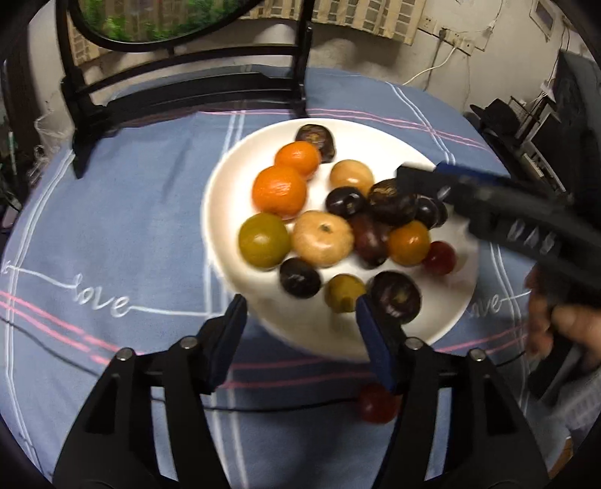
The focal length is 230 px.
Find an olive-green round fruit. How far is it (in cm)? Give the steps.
Pixel: (264, 240)
Edge pixels: (254, 215), (274, 267)
Span in pixels = sqrt((274 - 254)^2 + (267 - 215)^2) = 56 px
True span ≈ 3.8 cm
Distance from the camera = focal length * true span / span in pixels = 230 * 3.8 / 56 = 15.6 cm
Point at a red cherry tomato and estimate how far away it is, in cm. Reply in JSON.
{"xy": [376, 403], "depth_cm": 11.7}
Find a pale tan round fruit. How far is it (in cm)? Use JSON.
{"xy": [323, 238], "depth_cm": 16.0}
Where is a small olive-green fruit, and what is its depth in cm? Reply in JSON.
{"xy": [344, 292], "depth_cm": 14.8}
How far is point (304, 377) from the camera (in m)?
0.141
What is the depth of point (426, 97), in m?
0.400
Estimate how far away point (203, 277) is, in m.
0.168
